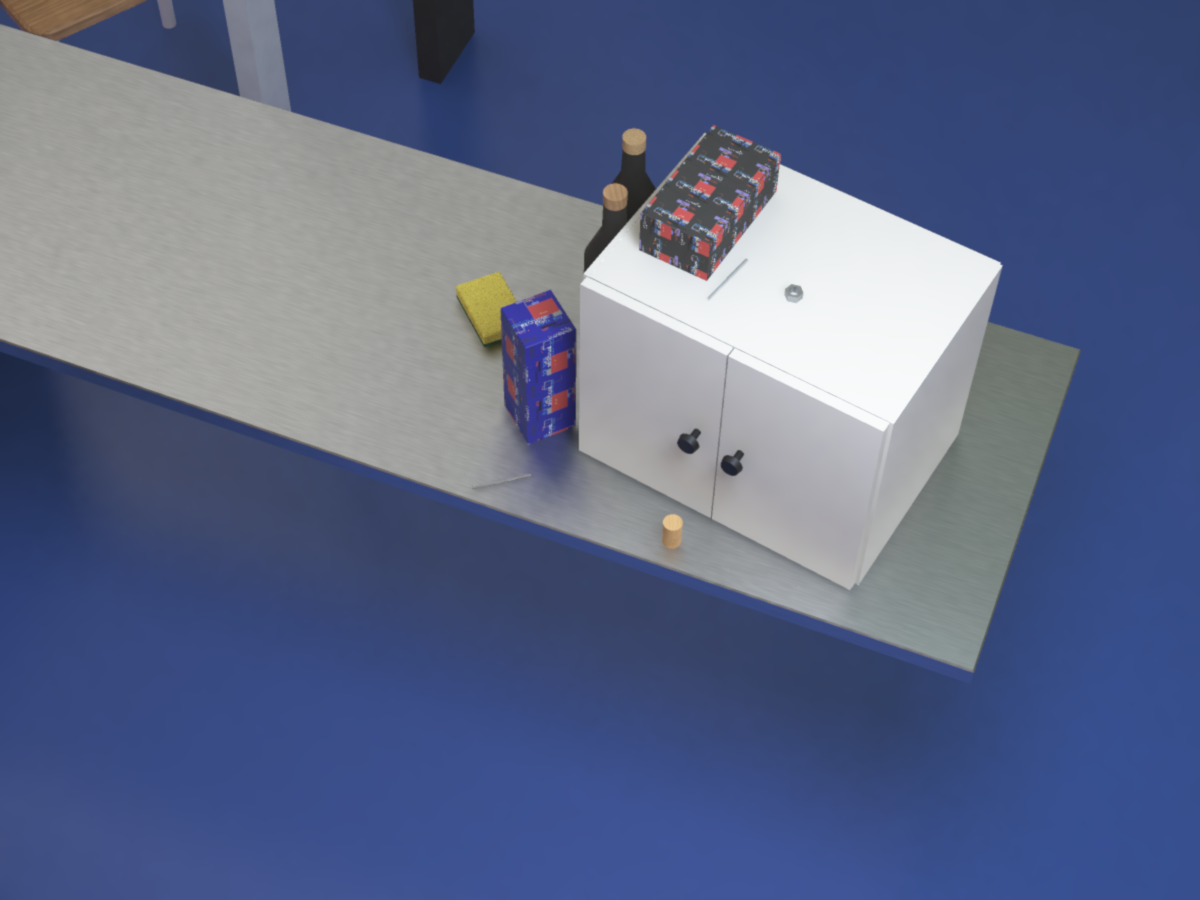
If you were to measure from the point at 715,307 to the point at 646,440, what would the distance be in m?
0.244

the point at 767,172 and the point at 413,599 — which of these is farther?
the point at 413,599

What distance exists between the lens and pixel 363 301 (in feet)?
8.893

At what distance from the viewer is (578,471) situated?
2.542 metres

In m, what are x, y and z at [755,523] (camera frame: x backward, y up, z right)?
(-2.448, -0.091, 0.193)

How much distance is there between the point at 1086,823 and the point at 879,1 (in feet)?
6.249

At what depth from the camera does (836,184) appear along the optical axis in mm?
3841

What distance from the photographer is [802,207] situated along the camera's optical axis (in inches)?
93.57

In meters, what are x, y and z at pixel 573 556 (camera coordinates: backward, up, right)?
(-3.312, -0.179, -0.045)

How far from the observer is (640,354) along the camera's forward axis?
2.332 metres

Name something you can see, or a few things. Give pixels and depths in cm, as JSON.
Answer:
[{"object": "cylinder", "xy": [672, 531], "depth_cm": 244.2}, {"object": "nut", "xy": [792, 297], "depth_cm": 227.8}]

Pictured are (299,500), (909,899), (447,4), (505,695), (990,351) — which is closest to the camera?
(990,351)

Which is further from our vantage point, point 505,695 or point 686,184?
point 505,695

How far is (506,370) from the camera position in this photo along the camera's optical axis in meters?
2.530

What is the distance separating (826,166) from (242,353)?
1588 millimetres

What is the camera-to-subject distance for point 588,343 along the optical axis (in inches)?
93.54

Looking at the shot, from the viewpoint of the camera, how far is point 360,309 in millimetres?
2702

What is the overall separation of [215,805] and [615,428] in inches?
39.55
